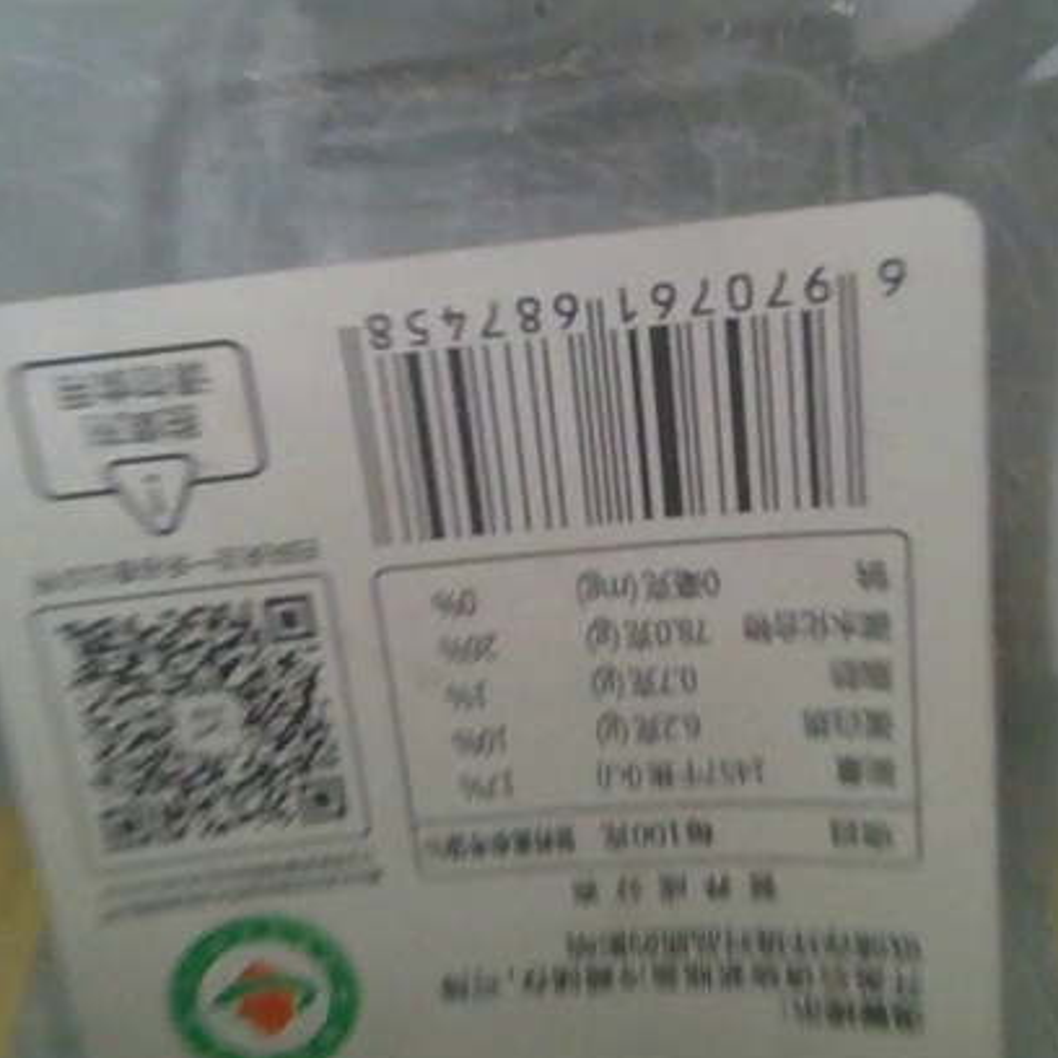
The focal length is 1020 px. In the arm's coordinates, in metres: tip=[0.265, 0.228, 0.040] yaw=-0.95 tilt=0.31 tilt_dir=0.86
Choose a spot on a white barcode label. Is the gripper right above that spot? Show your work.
White barcode label: at (519, 675)
Spot straight below the gripper: (564, 732)
Gap right in the picture ~ -0.005 m
Gap up in the picture ~ 0.007 m
Picture right, in the arm's axes = (cos(yaw), sin(yaw)) = (cos(-0.95), sin(-0.95)) = (0.582, -0.813)
Picture up, in the arm's axes = (-sin(yaw), cos(yaw)) = (0.813, 0.582)
Move = gap right * picture right + gap up * picture up = -0.005 * (0.582, -0.813) + 0.007 * (0.813, 0.582) = (0.003, 0.008) m
Target = tip + move = (0.265, 0.228) + (0.003, 0.008) = (0.268, 0.236) m
Length of the move = sqrt(0.003**2 + 0.008**2) = 0.009 m
Lined up (within 0.02 m)? 0.009 < 0.02, so yes
